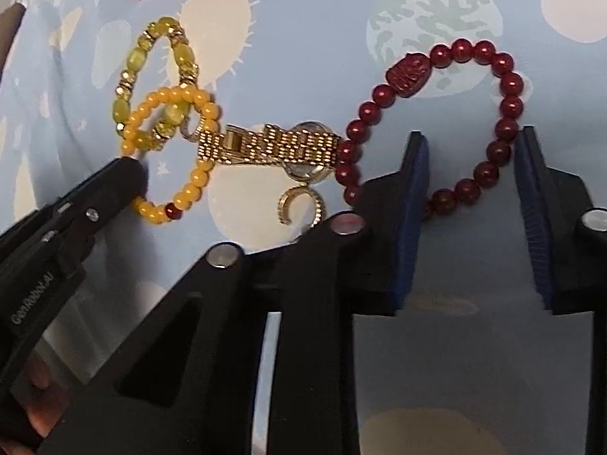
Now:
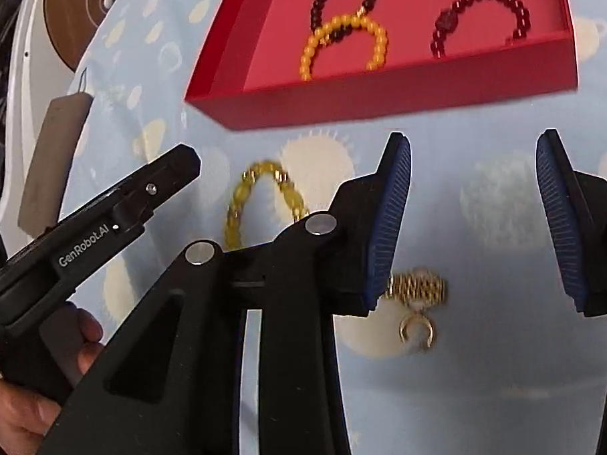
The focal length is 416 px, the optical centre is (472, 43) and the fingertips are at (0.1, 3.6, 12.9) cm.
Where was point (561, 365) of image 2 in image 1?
[497, 273]
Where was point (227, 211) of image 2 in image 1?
[119, 81]
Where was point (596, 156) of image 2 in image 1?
out of view
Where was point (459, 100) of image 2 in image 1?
out of view
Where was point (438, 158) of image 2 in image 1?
out of view
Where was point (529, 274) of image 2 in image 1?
[452, 135]
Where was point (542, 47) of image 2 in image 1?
out of view
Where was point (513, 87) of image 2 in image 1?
out of view
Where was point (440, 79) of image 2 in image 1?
out of view
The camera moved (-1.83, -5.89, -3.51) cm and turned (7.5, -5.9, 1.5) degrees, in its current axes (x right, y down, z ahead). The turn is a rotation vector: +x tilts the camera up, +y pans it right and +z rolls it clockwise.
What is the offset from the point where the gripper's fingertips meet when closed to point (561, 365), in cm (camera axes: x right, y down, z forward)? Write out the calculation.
Match in image 1: (497, 273)
Lens distortion: too large to triangulate
Depth ≈ 13.3 cm
Right of the camera ≈ 3.8 cm
Down from the camera ≈ 13.6 cm
From the fingertips = (right, down, depth) - fingertips = (3.8, 13.6, 13.3) - (0.1, 3.6, 12.9) = (3.7, 10.0, 0.4) cm
Between the fingers? no
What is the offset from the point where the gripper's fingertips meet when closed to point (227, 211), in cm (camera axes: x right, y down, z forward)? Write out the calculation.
Match in image 1: (119, 81)
Lens distortion: too large to triangulate
Depth ≈ 21.6 cm
Right of the camera ≈ -15.6 cm
Down from the camera ≈ 10.7 cm
From the fingertips = (right, down, depth) - fingertips = (-15.6, 10.7, 21.6) - (0.1, 3.6, 12.9) = (-15.7, 7.1, 8.7) cm
Between the fingers? no
